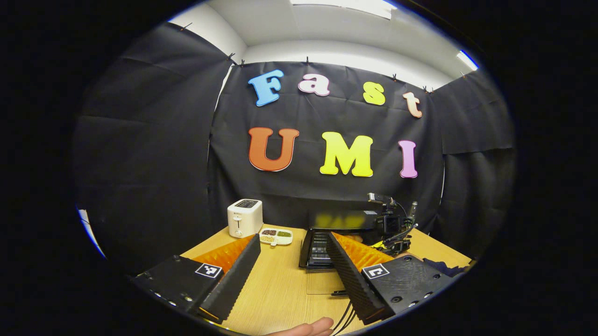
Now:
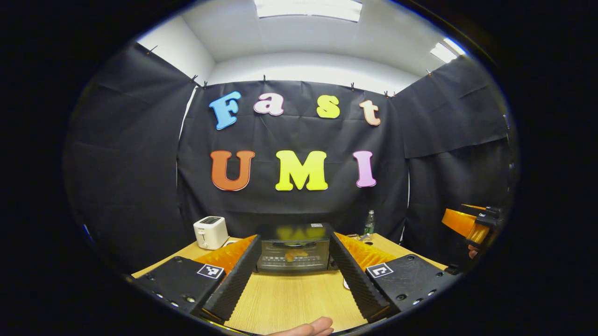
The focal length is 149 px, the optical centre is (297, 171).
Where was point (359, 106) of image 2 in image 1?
[402, 96]
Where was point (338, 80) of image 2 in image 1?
[380, 70]
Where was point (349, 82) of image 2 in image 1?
[391, 73]
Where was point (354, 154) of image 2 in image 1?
[399, 143]
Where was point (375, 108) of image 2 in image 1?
[417, 101]
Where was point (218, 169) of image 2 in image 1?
[257, 147]
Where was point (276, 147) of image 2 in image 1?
[322, 127]
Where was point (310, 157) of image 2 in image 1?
[357, 142]
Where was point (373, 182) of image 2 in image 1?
[414, 173]
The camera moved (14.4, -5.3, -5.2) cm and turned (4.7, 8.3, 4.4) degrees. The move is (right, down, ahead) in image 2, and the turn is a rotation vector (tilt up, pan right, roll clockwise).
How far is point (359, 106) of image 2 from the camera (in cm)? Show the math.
Match in image 1: (402, 96)
Lens distortion: too large to triangulate
Depth by eye ~ 104.3 cm
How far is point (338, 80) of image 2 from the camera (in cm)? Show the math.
Match in image 1: (380, 70)
Lens distortion: too large to triangulate
Depth by eye ~ 111.0 cm
